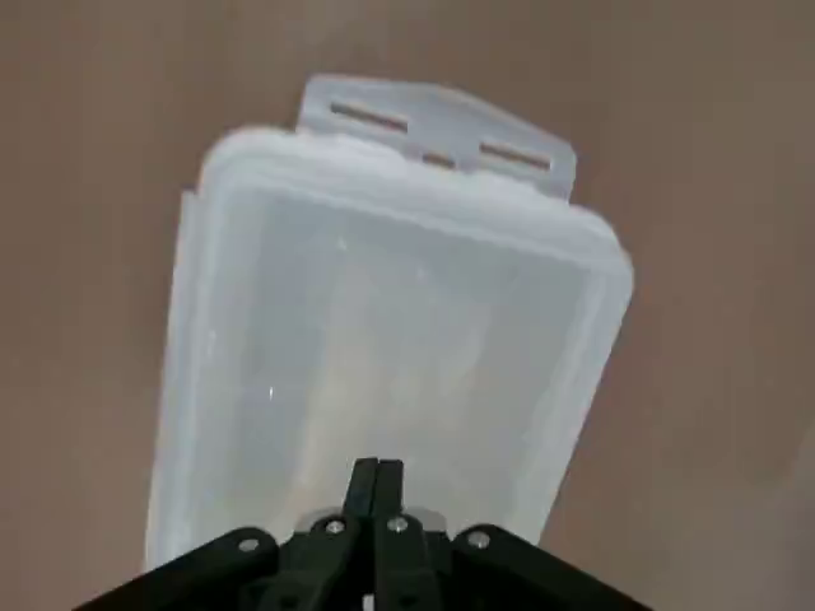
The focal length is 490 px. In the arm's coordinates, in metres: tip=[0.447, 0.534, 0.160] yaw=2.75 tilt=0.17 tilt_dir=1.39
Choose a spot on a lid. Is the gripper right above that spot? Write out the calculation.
Lid: pixel (377, 302)
Going straight down, the gripper lands at: (386, 333)
Offset right in the image ~ -0.004 m
Offset up in the image ~ 0.020 m
Image right, in the arm's axes = (cos(yaw), sin(yaw)) = (cos(2.75), sin(2.75)) = (-0.924, 0.382)
Image up, in the arm's axes = (-sin(yaw), cos(yaw)) = (-0.382, -0.924)
Move = offset right * image right + offset up * image up = -0.004 * (-0.924, 0.382) + 0.020 * (-0.382, -0.924) = (-0.004, -0.020) m
Target = tip + move = (0.447, 0.534) + (-0.004, -0.020) = (0.443, 0.514) m
Distance to move = sqrt((-0.004)**2 + (-0.020)**2) = 0.02040 m
Lined up (within 0.02 m)? 0.02040 >= 0.02, so no
